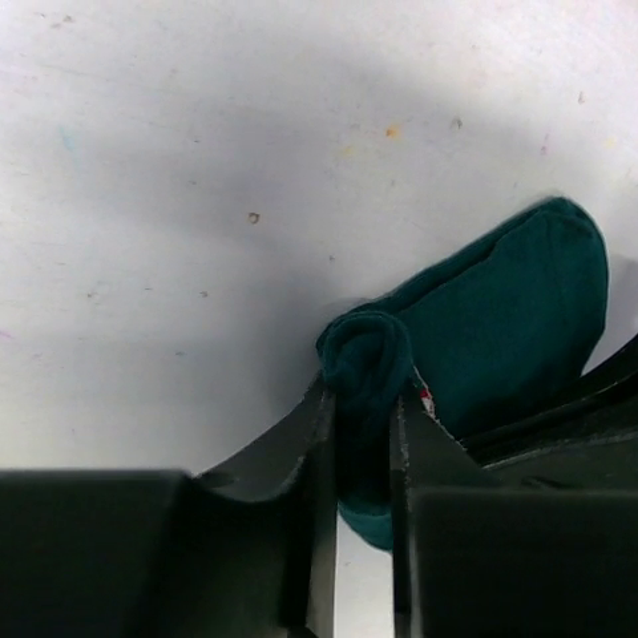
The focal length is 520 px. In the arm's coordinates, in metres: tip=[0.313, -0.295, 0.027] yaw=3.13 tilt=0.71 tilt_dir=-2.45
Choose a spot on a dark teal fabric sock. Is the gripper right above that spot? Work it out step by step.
Dark teal fabric sock: pixel (497, 326)
Where the gripper would land: (343, 359)
Gap right in the picture ≈ 0.055 m
Gap up in the picture ≈ 0.002 m
Picture right, in the arm's axes = (cos(yaw), sin(yaw)) = (cos(3.13), sin(3.13)) = (-1.000, 0.012)
Picture up, in the arm's axes = (-sin(yaw), cos(yaw)) = (-0.012, -1.000)
Move = gap right * picture right + gap up * picture up = 0.055 * (-1.000, 0.012) + 0.002 * (-0.012, -1.000) = (-0.055, -0.001) m
Target = tip + move = (0.313, -0.295) + (-0.055, -0.001) = (0.258, -0.296) m
Length of the move = sqrt((-0.055)^2 + (-0.001)^2) = 0.055 m
Lined up (within 0.02 m)? 0.055 >= 0.02, so no
